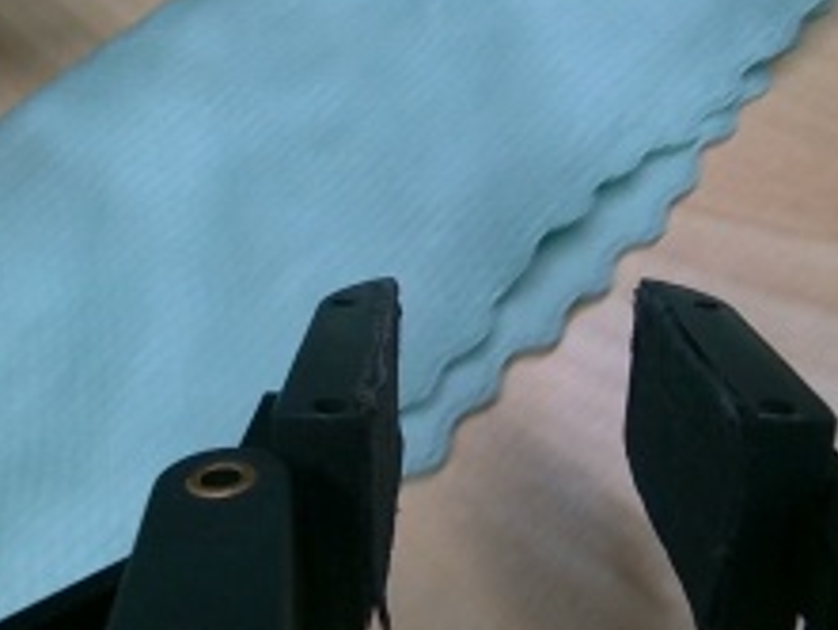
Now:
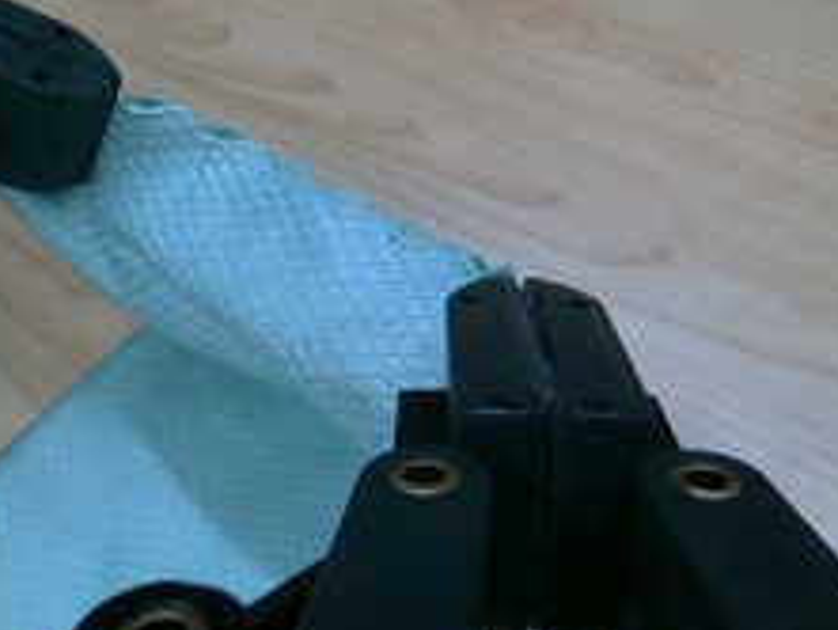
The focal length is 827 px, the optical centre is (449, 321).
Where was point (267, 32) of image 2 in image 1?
out of view
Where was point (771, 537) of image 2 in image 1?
on the gripper
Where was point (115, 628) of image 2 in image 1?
on the gripper
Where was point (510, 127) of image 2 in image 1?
out of view
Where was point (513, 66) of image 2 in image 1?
out of view
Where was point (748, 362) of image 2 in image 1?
out of view
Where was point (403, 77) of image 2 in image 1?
out of view
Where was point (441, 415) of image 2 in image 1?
on the gripper
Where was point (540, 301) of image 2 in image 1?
on the gripper
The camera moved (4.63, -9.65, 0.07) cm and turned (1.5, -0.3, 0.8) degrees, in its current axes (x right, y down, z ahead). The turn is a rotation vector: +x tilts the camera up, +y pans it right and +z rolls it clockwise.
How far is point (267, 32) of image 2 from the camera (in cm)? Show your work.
In image 1: out of view, so can't triangulate
Estimated depth ~ 27.4 cm
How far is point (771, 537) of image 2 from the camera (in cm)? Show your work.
In image 1: it moves with the camera, so can't triangulate
Estimated depth ~ 6.4 cm
